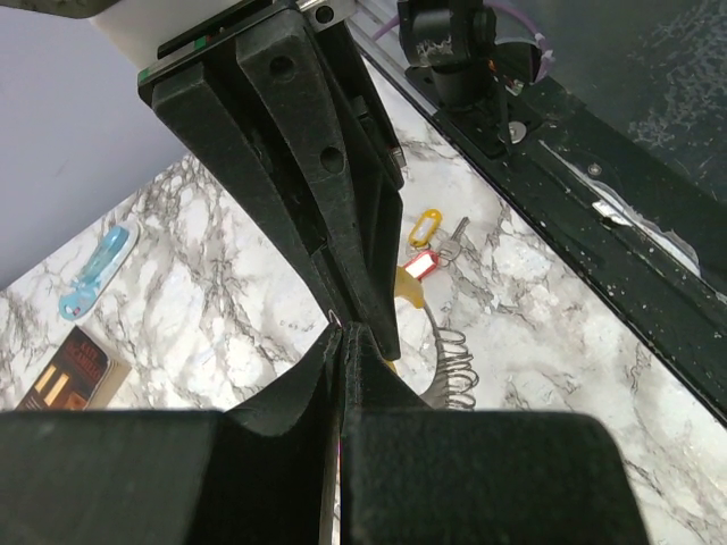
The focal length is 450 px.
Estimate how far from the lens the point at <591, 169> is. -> Roughly 43.7 centimeters from the viewpoint.
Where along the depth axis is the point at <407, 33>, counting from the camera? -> Maybe 42.9 centimeters.
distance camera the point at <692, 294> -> About 36.3 centimeters.
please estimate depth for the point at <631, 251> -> Depth: 39.5 centimeters.
